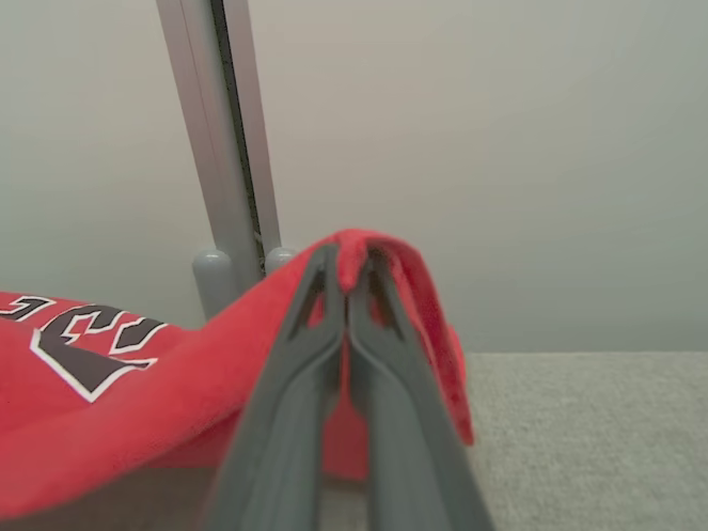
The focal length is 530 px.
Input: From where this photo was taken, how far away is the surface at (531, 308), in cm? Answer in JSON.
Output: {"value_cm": 50.2}
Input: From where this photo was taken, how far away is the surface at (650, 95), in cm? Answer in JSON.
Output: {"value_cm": 37.7}
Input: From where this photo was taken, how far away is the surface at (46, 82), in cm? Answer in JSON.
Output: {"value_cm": 40.4}
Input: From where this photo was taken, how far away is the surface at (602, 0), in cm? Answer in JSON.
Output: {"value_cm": 34.3}
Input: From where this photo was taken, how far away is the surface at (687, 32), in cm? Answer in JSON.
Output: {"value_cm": 35.0}
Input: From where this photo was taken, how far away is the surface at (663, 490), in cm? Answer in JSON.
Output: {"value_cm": 17.5}
